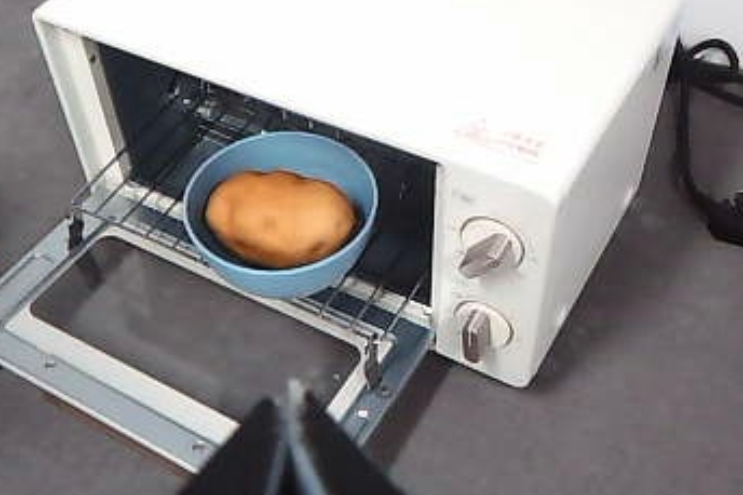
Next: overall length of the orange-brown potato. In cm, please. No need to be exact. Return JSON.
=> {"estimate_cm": 9}
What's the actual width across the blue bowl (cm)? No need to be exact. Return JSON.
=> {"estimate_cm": 12}
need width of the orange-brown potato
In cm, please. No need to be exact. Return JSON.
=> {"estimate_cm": 6}
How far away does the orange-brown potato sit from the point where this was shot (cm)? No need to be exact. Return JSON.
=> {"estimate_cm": 59}
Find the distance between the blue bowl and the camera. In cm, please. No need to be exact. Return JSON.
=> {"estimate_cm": 61}
